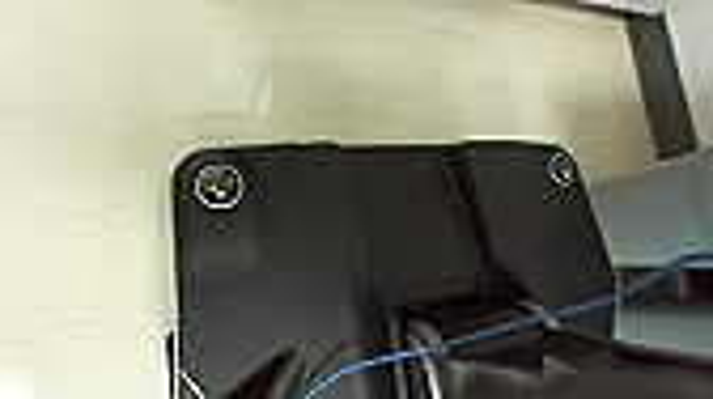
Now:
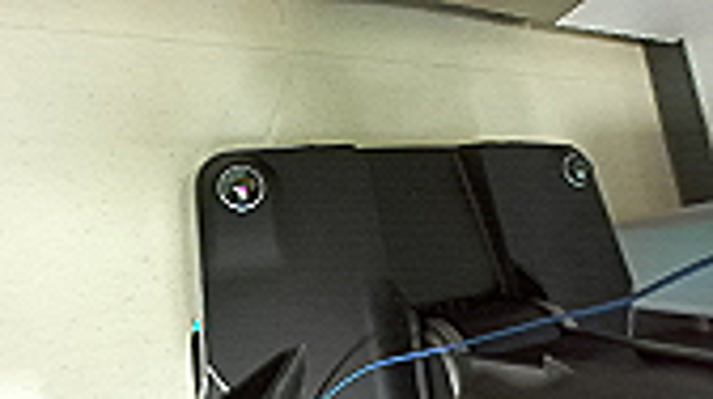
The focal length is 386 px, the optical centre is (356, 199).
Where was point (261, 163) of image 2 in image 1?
[240, 160]
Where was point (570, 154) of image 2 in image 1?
[557, 154]
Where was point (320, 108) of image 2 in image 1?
[306, 102]
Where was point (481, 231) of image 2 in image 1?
[466, 231]
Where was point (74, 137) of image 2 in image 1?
[47, 129]
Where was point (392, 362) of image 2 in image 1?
[372, 366]
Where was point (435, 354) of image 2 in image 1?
[414, 354]
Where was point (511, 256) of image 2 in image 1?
[495, 257]
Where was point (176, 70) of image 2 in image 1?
[156, 60]
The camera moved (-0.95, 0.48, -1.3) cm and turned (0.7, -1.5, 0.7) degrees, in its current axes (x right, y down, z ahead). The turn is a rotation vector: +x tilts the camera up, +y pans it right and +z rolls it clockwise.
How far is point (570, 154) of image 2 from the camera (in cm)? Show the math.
Same point in image 1: (557, 154)
Lens distortion: small
Corrected for the turn = (557, 154) rotated by (-0.7, 1.5, -0.7) degrees = (569, 156)
Shift in y = 156 − 154 = 2 px, too small to triangulate
Depth by eye ≈ 64.3 cm
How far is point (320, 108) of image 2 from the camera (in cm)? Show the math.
Same point in image 1: (306, 102)
Lens distortion: small
Corrected for the turn = (306, 102) rotated by (-0.7, 1.5, -0.7) degrees = (315, 108)
Shift in x = 315 − 320 = -5 px, too small to triangulate
Depth by eye ≈ 83.4 cm
